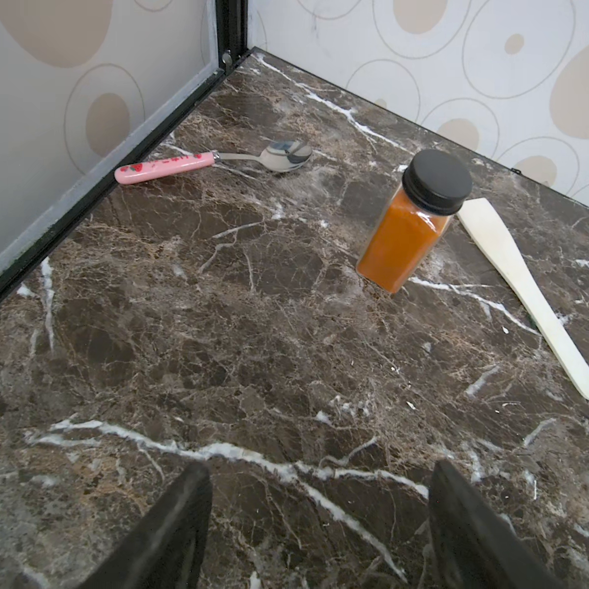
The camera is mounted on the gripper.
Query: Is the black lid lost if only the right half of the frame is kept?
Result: no
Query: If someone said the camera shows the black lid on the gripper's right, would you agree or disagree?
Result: agree
